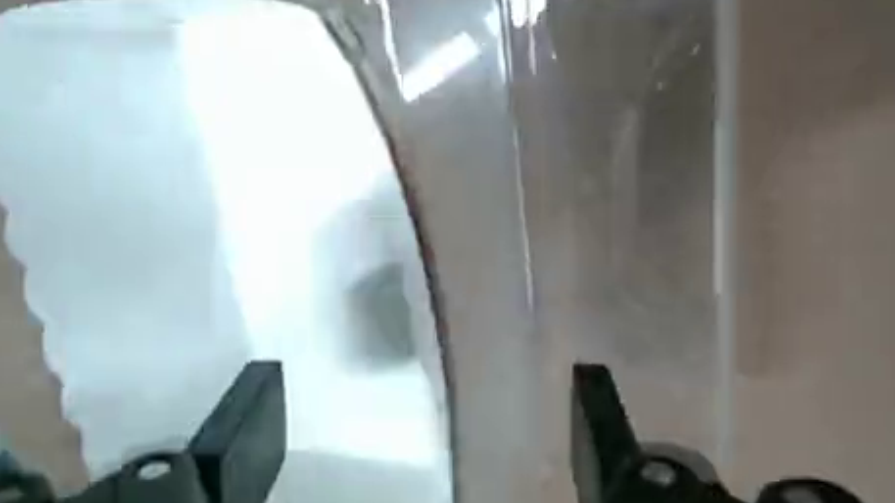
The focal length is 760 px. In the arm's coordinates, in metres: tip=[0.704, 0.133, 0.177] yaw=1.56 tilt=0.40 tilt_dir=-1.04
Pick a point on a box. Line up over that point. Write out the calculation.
Box: pixel (175, 255)
Going straight down, the gripper lands at: (600, 141)
Error right in the image ~ -0.090 m
Error up in the image ~ 0.003 m
Image right, in the arm's axes = (cos(yaw), sin(yaw)) = (cos(1.56), sin(1.56)) = (0.011, 1.000)
Image up, in the arm's axes = (-sin(yaw), cos(yaw)) = (-1.000, 0.011)
Move = error right * image right + error up * image up = -0.090 * (0.011, 1.000) + 0.003 * (-1.000, 0.011) = (-0.004, -0.090) m
Goal = tip + move = (0.704, 0.133) + (-0.004, -0.090) = (0.700, 0.043) m
Distance to move = sqrt((-0.004)**2 + (-0.090)**2) = 0.090 m
Lined up already (within 0.02 m)? 0.090 >= 0.02, so no
